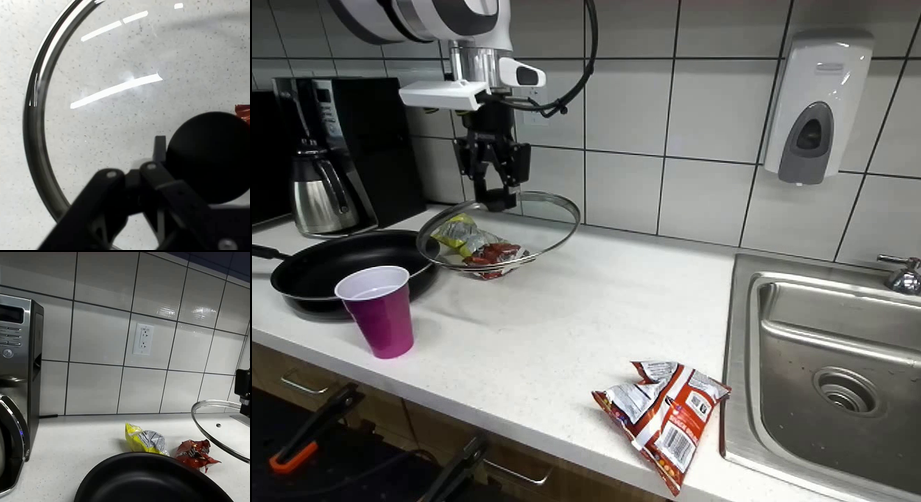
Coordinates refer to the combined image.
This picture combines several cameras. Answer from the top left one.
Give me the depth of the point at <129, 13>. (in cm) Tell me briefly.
Maybe 31.3 cm.
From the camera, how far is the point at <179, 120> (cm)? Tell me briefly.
Approximately 34.5 cm.
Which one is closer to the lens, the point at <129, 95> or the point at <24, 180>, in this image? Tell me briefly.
That would be the point at <129, 95>.
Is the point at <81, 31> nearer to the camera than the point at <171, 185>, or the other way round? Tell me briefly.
It looks like the point at <171, 185> is nearer.
